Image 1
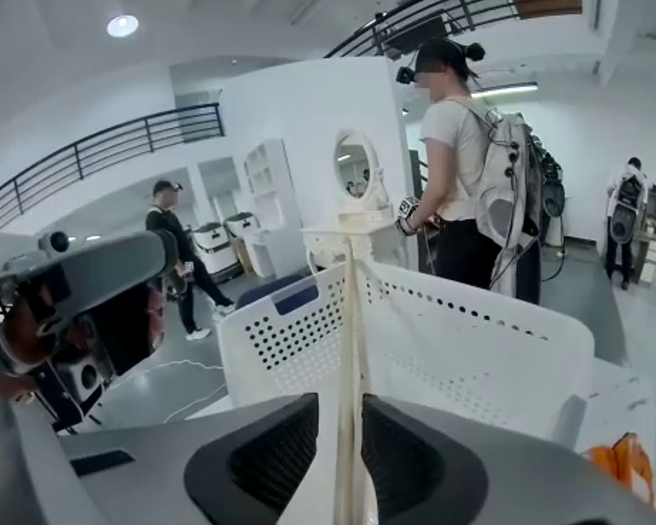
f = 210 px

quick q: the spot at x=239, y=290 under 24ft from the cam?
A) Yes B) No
A) Yes
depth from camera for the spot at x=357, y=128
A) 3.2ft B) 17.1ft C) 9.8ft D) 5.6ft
D) 5.6ft
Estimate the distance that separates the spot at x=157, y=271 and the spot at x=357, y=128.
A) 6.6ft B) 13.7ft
A) 6.6ft
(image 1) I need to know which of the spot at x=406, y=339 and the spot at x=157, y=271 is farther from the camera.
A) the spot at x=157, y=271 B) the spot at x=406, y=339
B) the spot at x=406, y=339
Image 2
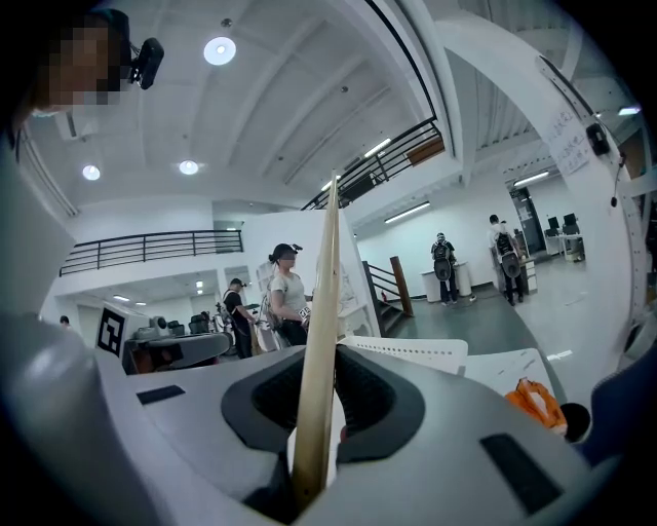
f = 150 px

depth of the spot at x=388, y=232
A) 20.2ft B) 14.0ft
B) 14.0ft
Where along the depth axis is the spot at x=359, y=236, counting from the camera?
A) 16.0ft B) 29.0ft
A) 16.0ft
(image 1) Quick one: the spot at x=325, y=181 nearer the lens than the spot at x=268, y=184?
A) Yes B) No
A) Yes
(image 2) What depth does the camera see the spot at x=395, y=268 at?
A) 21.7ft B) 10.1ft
B) 10.1ft
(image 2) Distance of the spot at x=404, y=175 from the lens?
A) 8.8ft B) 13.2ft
A) 8.8ft
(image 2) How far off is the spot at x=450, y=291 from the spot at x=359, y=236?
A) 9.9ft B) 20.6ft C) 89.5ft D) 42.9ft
A) 9.9ft
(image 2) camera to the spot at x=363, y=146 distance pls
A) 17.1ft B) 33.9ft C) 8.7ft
A) 17.1ft
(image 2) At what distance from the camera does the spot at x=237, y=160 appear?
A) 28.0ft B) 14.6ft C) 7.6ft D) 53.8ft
B) 14.6ft
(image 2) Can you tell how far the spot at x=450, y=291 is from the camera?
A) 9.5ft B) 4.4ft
A) 9.5ft
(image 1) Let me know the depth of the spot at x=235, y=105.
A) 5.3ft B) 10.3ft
B) 10.3ft
